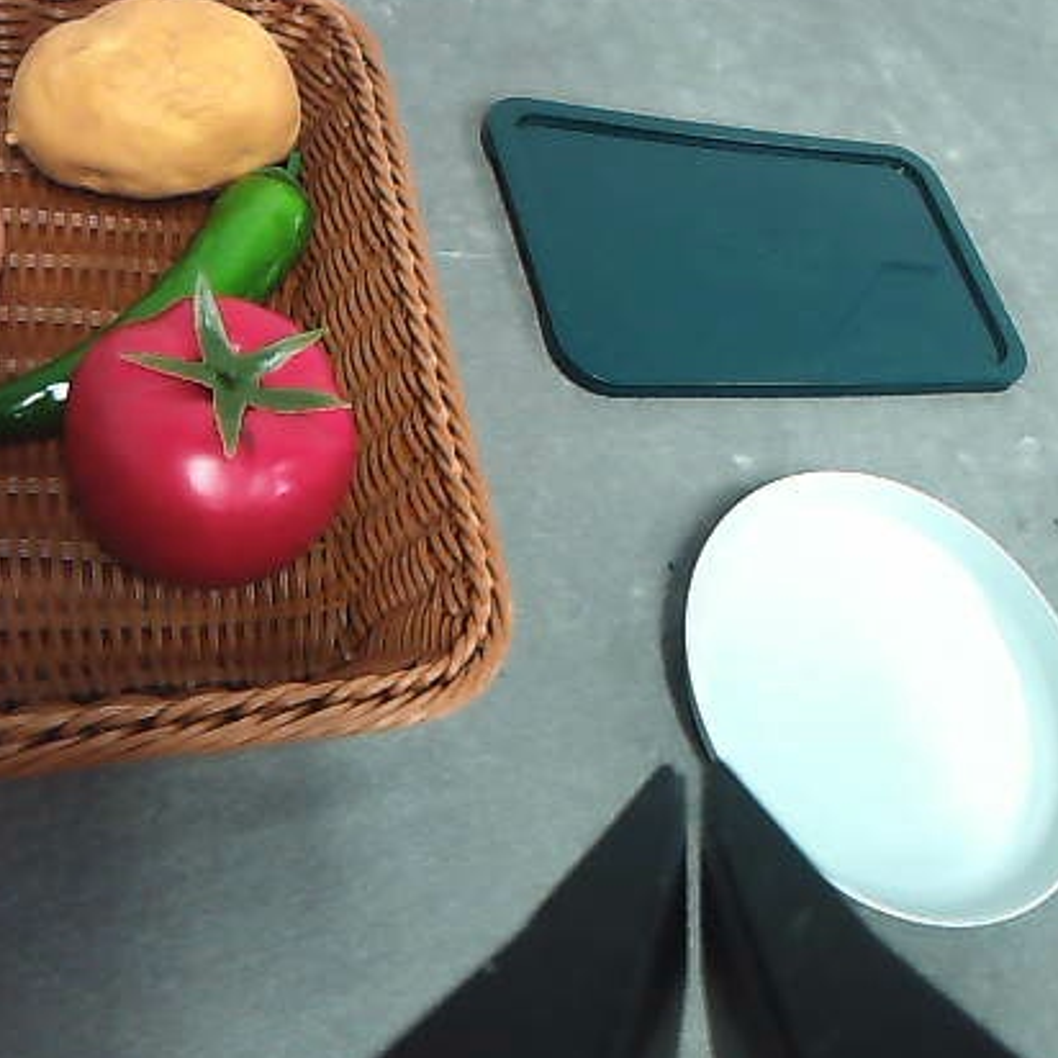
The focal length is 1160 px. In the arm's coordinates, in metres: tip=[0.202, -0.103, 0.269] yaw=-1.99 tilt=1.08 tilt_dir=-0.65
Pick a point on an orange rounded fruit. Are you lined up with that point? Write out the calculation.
Orange rounded fruit: pixel (152, 93)
Spot straight below the gripper: below the picture
Gap right in the picture ≈ -0.124 m
Gap up in the picture ≈ 0.290 m
Picture right, in the arm's axes = (cos(yaw), sin(yaw)) = (cos(-1.99), sin(-1.99)) = (-0.407, -0.913)
Picture up, in the arm's axes = (-sin(yaw), cos(yaw)) = (0.913, -0.407)
Move = gap right * picture right + gap up * picture up = -0.124 * (-0.407, -0.913) + 0.290 * (0.913, -0.407) = (0.315, -0.005) m
Goal = tip + move = (0.202, -0.103) + (0.315, -0.005) = (0.517, -0.108) m
Distance to move = sqrt(0.315^2 + (-0.005)^2) = 0.315 m
Lined up (within 0.02 m)? 0.315 >= 0.02, so no
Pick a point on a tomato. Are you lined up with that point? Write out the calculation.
Tomato: pixel (209, 445)
Spot straight below the gripper: below the picture
Gap right in the picture ≈ -0.075 m
Gap up in the picture ≈ 0.156 m
Picture right, in the arm's axes = (cos(yaw), sin(yaw)) = (cos(-1.99), sin(-1.99)) = (-0.407, -0.913)
Picture up, in the arm's axes = (-sin(yaw), cos(yaw)) = (0.913, -0.407)
Move = gap right * picture right + gap up * picture up = -0.075 * (-0.407, -0.913) + 0.156 * (0.913, -0.407) = (0.173, 0.005) m
Goal = tip + move = (0.202, -0.103) + (0.173, 0.005) = (0.375, -0.098) m
Distance to move = sqrt(0.173^2 + 0.005^2) = 0.173 m
Lined up (within 0.02 m)? 0.173 >= 0.02, so no
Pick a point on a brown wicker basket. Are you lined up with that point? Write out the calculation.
Brown wicker basket: pixel (432, 545)
Spot straight below the gripper: below the picture
Gap right in the picture ≈ -0.010 m
Gap up in the picture ≈ 0.163 m
Picture right, in the arm's axes = (cos(yaw), sin(yaw)) = (cos(-1.99), sin(-1.99)) = (-0.407, -0.913)
Picture up, in the arm's axes = (-sin(yaw), cos(yaw)) = (0.913, -0.407)
Move = gap right * picture right + gap up * picture up = -0.010 * (-0.407, -0.913) + 0.163 * (0.913, -0.407) = (0.153, -0.057) m
Goal = tip + move = (0.202, -0.103) + (0.153, -0.057) = (0.355, -0.160) m
Distance to move = sqrt(0.153^2 + (-0.057)^2) = 0.163 m
Lined up (within 0.02 m)? 0.163 >= 0.02, so no
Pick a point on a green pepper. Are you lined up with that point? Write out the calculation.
Green pepper: pixel (245, 240)
Spot straight below the gripper: below the picture
Gap right in the picture ≈ -0.088 m
Gap up in the picture ≈ 0.268 m
Picture right, in the arm's axes = (cos(yaw), sin(yaw)) = (cos(-1.99), sin(-1.99)) = (-0.407, -0.913)
Picture up, in the arm's axes = (-sin(yaw), cos(yaw)) = (0.913, -0.407)
Move = gap right * picture right + gap up * picture up = -0.088 * (-0.407, -0.913) + 0.268 * (0.913, -0.407) = (0.281, -0.029) m
Goal = tip + move = (0.202, -0.103) + (0.281, -0.029) = (0.483, -0.132) m
Distance to move = sqrt(0.281^2 + (-0.029)^2) = 0.282 m
Lined up (within 0.02 m)? 0.282 >= 0.02, so no
